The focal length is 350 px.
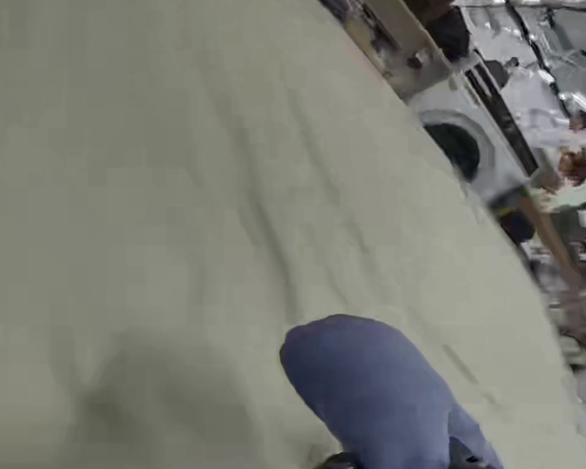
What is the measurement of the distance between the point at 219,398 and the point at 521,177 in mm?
1576

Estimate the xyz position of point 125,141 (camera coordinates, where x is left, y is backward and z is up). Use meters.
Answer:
(0.107, -0.205, 0.059)

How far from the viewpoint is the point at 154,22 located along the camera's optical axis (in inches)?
10.59

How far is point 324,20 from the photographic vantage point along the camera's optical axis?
0.738m

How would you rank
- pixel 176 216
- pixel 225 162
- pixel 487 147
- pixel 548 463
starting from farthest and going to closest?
pixel 487 147 → pixel 548 463 → pixel 225 162 → pixel 176 216

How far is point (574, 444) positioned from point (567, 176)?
6.918ft

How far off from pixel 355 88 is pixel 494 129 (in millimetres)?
947

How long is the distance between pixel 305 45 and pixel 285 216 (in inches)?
14.61

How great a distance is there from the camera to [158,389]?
0.498ft

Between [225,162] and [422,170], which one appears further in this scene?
[422,170]

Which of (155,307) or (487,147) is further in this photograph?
(487,147)

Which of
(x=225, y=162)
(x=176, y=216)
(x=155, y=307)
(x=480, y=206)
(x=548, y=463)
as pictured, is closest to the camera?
(x=155, y=307)

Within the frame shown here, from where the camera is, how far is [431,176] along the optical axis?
2.257 feet

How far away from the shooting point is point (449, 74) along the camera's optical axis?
1.194 meters

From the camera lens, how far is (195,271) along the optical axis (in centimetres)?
19.9

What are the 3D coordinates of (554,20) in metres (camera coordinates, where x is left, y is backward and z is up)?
(-5.405, -5.621, 5.349)

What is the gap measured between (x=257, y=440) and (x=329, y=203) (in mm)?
223

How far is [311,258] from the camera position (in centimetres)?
27.5

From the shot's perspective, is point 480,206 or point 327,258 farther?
point 480,206

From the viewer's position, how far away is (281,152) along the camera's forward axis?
0.317m

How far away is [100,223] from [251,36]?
320mm

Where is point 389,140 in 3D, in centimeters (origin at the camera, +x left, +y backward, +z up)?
(-16.1, -59.0, 16.8)

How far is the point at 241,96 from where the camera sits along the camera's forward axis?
31.5 cm
